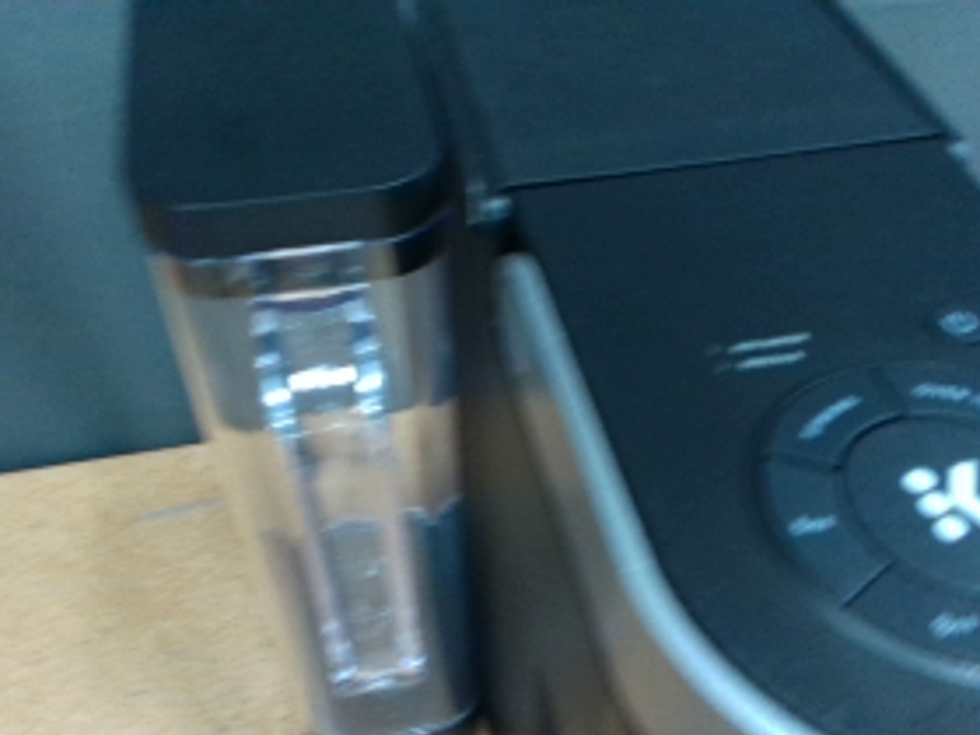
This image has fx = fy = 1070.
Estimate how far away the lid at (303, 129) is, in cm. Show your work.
Physical size ≈ 7.4 cm
Endpoints: (131, 129), (432, 129)
Size in the image = 432 - 131 = 301 px
Depth = focal length * physical size / size in the image = 1070 * 7.4 / 301 = 26.3 cm
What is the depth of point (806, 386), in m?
0.202
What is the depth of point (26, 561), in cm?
54.8
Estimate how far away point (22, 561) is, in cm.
54.8
